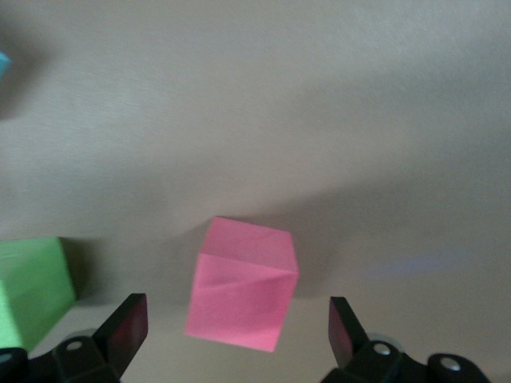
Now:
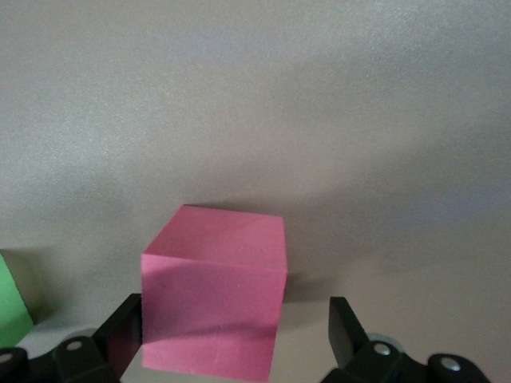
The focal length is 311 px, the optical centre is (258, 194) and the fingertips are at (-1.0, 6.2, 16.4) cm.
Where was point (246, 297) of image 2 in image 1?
[268, 290]
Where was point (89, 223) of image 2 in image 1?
[134, 218]
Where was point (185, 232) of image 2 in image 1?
[224, 239]
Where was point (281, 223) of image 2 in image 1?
[290, 237]
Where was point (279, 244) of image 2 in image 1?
[290, 253]
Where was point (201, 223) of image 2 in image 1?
[234, 232]
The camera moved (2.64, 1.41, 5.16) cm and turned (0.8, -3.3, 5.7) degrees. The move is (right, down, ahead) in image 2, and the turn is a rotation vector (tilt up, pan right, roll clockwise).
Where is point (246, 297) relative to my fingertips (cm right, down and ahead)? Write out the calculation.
In image 1: (268, 290)
Lens distortion: small
Corrected for the turn = (268, 290) rotated by (-0.8, 3.3, -5.7) degrees = (296, 293)
Shift in x = 296 − 246 = 50 px
Pixels from centre = 296 − 258 = 38 px
Depth = (focal length × move right − pixels from centre × move ahead) / shift = (311 × 2.64 − 38 × 5.16) / 50 = (821.04 − 196.08) / 50 = 624.96 / 50 = 12.5 cm
Right of the camera = (x − centre x) × depth / focal length = (246 − 258) × 12.5 / 311 = -0.5 cm
Down from the camera = (y − centre y) × depth / focal length = (297 − 194) × 12.5 / 311 = 4.1 cm
From the fingertips = (right, down, depth) − fingertips = (-0.5, 4.1, 12.5) − (-1.0, 6.2, 16.4) = (0.5, -2.1, -3.9) cm
If I closed now, would that point be between the fingertips? no
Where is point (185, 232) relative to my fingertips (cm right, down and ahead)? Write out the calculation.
In image 1: (224, 239)
Lens distortion: small
Corrected for the turn = (224, 239) rotated by (-0.8, 3.3, -5.7) degrees = (247, 246)
Shift in x = 247 − 185 = 62 px
Pixels from centre = 247 − 258 = -11 px
Depth = (focal length × move right − pixels from centre × move ahead) / shift = (311 × 2.64 − (-11) × 5.16) / 62 = (821.04 − (-56.76)) / 62 = 877.8 / 62 = 14.2 cm
Right of the camera = (x − centre x) × depth / focal length = (185 − 258) × 14.2 / 311 = -3.3 cm
Down from the camera = (y − centre y) × depth / focal length = (232 − 194) × 14.2 / 311 = 1.7 cm
From the fingertips = (right, down, depth) − fingertips = (-3.3, 1.7, 14.2) − (-1.0, 6.2, 16.4) = (-2.3, -4.5, -2.2) cm
If I closed now, would that point be between the fingertips? no
